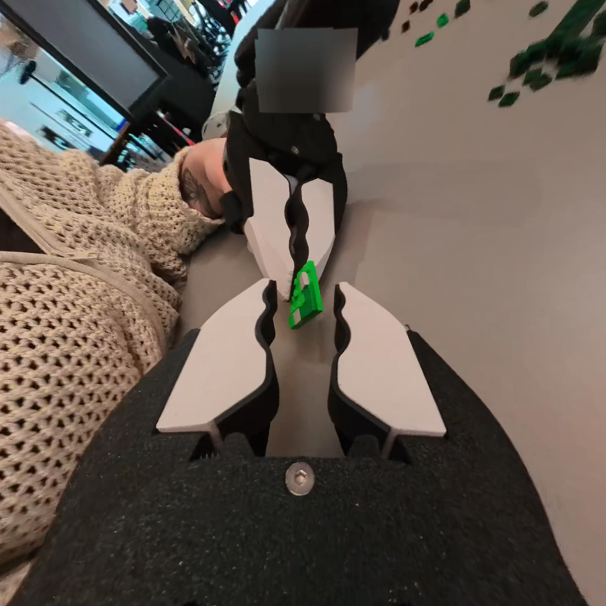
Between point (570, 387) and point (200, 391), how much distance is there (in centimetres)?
13.4

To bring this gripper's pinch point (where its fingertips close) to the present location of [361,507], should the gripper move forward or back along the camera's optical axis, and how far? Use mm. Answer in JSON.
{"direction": "back", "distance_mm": 98}

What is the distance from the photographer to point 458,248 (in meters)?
0.146

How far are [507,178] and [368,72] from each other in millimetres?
253

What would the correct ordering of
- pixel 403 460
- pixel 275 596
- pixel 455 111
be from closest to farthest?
pixel 275 596 → pixel 403 460 → pixel 455 111

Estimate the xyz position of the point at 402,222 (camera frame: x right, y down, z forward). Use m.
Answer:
(0.070, -0.056, 0.177)

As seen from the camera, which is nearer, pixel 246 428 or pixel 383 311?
pixel 246 428

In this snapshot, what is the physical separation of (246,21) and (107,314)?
125.3 cm

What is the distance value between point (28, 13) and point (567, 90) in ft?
2.460

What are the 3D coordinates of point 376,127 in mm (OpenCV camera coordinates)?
(70, -168, 243)

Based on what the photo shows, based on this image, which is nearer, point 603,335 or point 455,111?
point 603,335

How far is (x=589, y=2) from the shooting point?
6.29 inches

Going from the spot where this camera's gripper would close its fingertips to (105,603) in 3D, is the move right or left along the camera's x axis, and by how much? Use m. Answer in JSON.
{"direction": "left", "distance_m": 0.028}

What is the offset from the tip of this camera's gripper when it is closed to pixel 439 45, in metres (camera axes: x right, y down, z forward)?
(0.128, -0.231, 0.095)

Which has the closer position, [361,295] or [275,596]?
[275,596]

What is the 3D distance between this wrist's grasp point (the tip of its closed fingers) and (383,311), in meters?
0.053

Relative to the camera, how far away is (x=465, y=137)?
0.177m

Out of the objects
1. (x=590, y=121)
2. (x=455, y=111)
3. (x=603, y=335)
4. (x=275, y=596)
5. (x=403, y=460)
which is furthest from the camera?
(x=455, y=111)

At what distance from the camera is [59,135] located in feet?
13.597

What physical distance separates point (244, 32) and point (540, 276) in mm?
1172

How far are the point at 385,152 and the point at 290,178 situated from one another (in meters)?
0.091

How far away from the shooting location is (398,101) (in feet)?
0.789

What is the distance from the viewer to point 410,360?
81 mm

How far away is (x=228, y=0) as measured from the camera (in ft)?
6.964

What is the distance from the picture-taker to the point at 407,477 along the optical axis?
50mm

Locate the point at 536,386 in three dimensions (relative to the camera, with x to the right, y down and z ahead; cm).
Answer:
(9.5, 3.4, 10.3)

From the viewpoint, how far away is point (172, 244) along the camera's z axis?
0.345 metres
